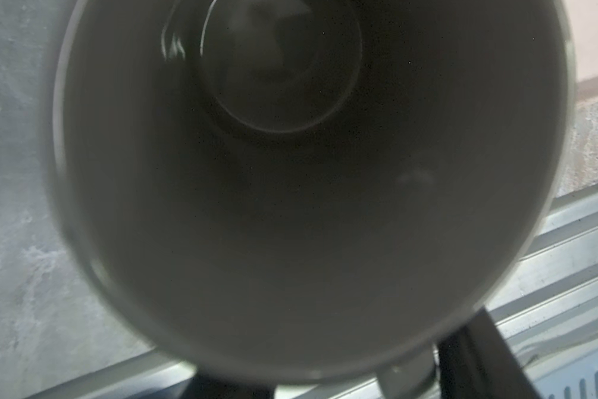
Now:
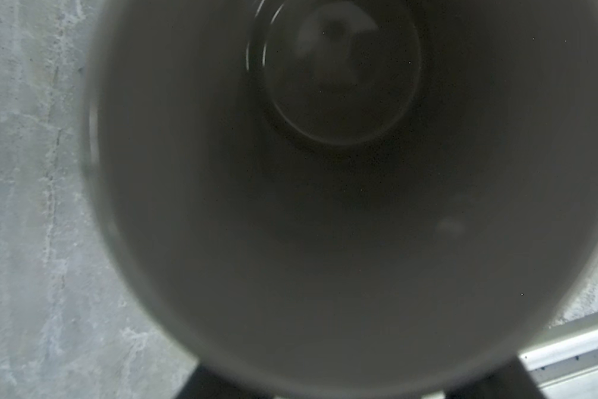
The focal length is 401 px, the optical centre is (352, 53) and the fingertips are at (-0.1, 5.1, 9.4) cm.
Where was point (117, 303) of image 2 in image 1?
[20, 219]
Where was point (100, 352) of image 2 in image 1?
out of view
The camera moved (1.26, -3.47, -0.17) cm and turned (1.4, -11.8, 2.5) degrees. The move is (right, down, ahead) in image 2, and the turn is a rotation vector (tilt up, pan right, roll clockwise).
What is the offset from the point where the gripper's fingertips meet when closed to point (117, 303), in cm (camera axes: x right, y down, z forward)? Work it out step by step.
Same point in image 1: (20, 219)
Lens distortion: small, but non-square pixels can throw off triangulation
Depth ~ 17.8 cm
Right of the camera ~ -10.4 cm
Down from the camera ~ 10.4 cm
From the fingertips = (right, down, depth) - fingertips = (-10.4, 10.4, 17.8) - (-0.1, 5.1, 9.4) = (-10.3, 5.3, 8.4) cm
Would closing now pinch that exact spot? no
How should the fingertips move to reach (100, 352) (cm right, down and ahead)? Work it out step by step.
Same point in image 1: out of view, so can't triangulate
Depth ~ 17.9 cm
Right of the camera ~ -11.3 cm
Down from the camera ~ 12.5 cm
From the fingertips = (right, down, depth) - fingertips = (-11.3, 12.5, 17.9) - (-0.1, 5.1, 9.4) = (-11.2, 7.4, 8.5) cm
Would closing now pinch that exact spot? no
